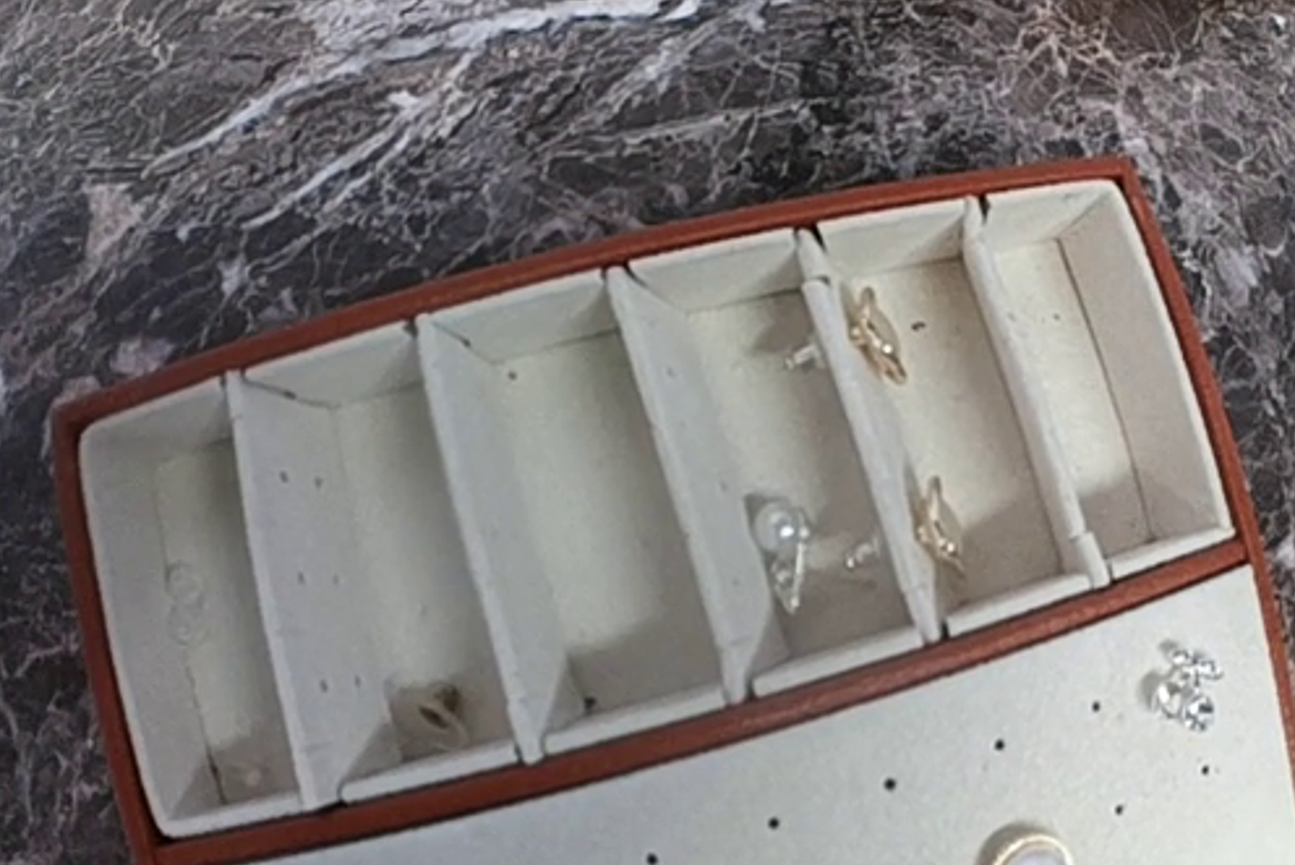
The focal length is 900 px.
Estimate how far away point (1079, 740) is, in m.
0.101
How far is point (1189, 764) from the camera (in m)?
0.101
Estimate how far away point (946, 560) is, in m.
0.111
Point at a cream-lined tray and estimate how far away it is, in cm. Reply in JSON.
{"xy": [426, 550], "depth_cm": 11.9}
